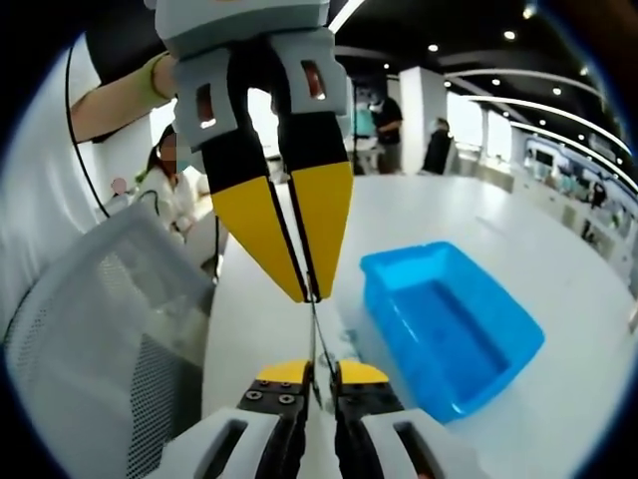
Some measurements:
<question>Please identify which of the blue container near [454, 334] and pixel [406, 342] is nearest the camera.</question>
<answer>pixel [406, 342]</answer>
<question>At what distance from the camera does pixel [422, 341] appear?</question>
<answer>approximately 4.9 inches</answer>
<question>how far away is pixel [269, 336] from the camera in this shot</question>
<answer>approximately 7.6 inches</answer>
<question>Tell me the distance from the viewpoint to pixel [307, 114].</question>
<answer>approximately 2.5 inches</answer>
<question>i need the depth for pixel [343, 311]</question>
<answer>approximately 8.6 inches</answer>
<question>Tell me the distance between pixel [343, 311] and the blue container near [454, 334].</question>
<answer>approximately 4.8 inches</answer>
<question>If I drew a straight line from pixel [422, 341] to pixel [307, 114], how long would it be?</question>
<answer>approximately 5.7 inches</answer>
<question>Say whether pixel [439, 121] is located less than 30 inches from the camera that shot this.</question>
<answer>no</answer>
